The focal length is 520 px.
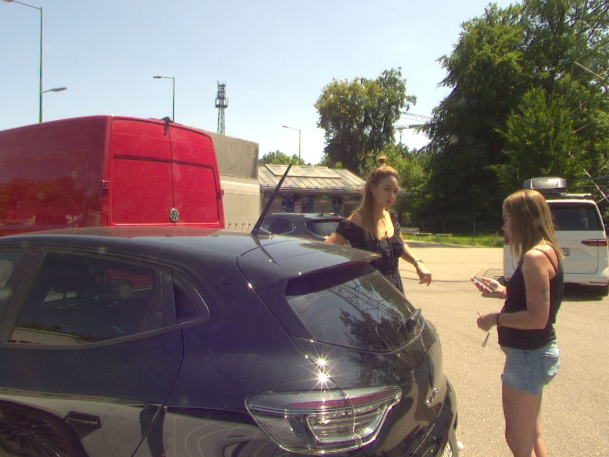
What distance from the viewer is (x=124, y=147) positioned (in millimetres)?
4919

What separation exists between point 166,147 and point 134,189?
614 millimetres

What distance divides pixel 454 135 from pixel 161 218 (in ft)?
161

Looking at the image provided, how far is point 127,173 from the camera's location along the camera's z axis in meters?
4.95

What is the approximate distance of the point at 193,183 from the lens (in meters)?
5.70

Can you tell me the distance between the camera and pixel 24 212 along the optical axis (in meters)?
5.34

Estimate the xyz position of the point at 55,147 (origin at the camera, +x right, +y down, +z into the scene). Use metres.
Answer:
(-2.61, -0.81, 5.17)

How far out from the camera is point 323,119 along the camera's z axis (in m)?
65.0

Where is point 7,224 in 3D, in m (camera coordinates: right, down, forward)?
(-3.33, -0.04, 5.50)

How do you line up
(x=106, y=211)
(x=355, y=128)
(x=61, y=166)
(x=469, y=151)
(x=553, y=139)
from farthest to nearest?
(x=355, y=128)
(x=469, y=151)
(x=553, y=139)
(x=61, y=166)
(x=106, y=211)

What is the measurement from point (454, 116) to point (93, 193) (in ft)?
161

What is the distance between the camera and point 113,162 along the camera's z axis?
15.9ft

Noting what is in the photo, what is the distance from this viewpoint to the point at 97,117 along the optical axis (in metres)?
4.89

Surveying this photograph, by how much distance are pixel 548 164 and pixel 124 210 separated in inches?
1261

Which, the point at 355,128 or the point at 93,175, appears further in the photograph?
the point at 355,128

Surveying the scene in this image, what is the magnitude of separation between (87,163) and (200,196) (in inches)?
52.7

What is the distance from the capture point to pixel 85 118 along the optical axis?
4.97m

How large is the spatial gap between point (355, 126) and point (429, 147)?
11.7 m

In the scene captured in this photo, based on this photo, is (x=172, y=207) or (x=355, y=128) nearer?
(x=172, y=207)

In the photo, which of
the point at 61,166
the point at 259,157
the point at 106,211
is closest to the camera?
the point at 106,211

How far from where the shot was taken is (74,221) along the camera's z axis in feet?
16.1

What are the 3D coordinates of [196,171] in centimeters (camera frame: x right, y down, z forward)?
(-124, -62, 576)
